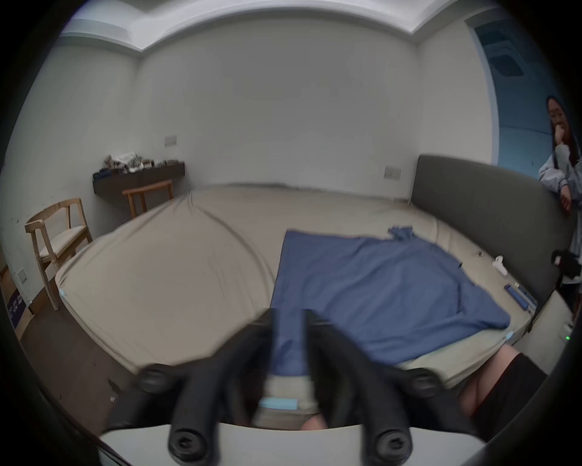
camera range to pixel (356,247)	56.4 cm
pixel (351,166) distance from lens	138.2 cm
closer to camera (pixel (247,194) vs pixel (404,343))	Pixel (404,343)
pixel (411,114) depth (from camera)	109.9 cm
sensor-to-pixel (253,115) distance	123.6 cm
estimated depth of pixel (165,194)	118.6 cm
